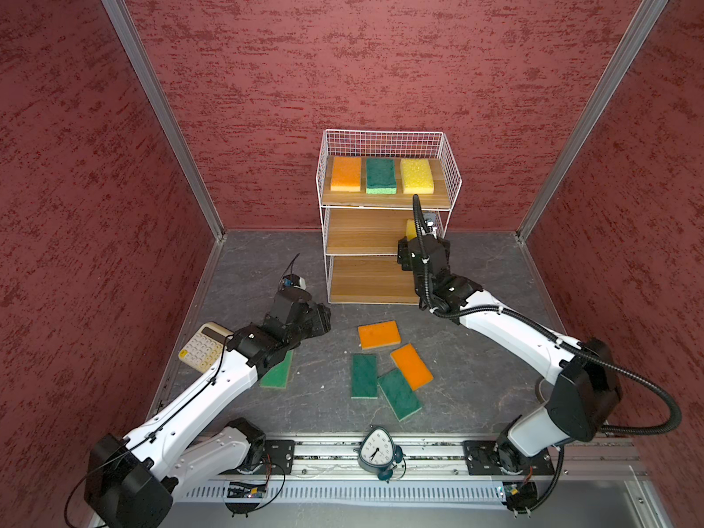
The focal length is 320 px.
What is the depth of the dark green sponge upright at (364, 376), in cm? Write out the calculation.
Physical span ≈ 11.7 cm
Endpoints: (364, 354), (364, 399)
Apparent span = 399 - 354 = 45 px
Depth = focal length × physical span / apparent span = 320 × 11.7 / 45 = 83.2 cm
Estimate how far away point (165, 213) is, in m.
0.942
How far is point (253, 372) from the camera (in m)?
0.521
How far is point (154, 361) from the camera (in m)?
0.894
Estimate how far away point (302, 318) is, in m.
0.611
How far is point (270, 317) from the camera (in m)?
0.594
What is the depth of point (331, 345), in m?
0.947
